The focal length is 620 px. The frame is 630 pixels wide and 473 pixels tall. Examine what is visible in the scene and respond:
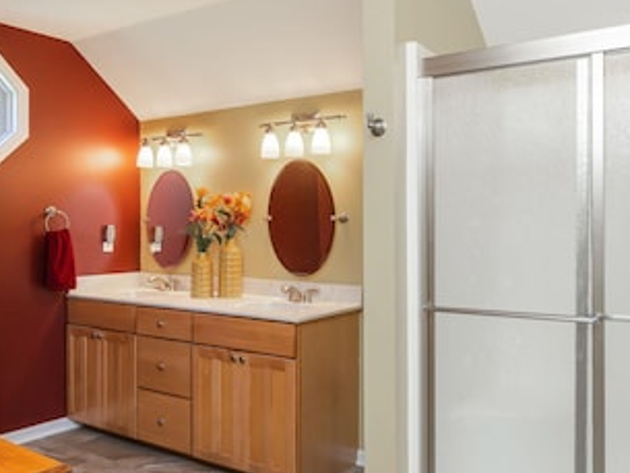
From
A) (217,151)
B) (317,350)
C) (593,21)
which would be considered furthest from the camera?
(217,151)

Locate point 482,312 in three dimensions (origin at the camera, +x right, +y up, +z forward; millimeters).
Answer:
(580, -262, 2097)

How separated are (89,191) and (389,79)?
2.73 m

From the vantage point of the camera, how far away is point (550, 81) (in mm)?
1959

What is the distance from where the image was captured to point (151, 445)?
3.71 meters

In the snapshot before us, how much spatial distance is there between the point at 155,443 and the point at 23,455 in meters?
2.03

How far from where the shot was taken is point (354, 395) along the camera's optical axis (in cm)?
344

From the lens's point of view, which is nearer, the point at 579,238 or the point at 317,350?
the point at 579,238

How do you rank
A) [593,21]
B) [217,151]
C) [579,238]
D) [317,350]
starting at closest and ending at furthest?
[579,238]
[593,21]
[317,350]
[217,151]

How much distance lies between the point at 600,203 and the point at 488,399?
2.51 ft

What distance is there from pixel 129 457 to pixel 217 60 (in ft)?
7.75

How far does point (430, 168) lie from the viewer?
2.19 metres

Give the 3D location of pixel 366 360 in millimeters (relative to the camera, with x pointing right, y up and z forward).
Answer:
(191, -444, 2215)

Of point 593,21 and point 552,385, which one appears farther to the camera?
point 593,21

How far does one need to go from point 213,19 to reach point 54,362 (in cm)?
231

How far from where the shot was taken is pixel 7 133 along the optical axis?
12.3 feet

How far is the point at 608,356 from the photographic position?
1855 millimetres

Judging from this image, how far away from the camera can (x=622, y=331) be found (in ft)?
6.01

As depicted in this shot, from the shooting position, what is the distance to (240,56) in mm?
3638

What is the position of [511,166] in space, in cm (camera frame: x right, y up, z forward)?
(66, 24, 204)

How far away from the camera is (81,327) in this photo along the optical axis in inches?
156

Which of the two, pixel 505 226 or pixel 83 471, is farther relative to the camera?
pixel 83 471

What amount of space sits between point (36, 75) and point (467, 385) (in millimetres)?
3198
